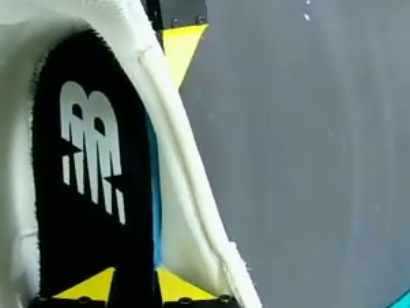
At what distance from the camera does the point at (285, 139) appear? 18.7 cm
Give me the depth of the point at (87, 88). 10.5 cm
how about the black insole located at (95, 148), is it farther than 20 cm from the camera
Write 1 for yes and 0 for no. 0
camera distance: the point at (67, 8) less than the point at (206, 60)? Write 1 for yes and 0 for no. 1
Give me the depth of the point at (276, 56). 18.4 cm
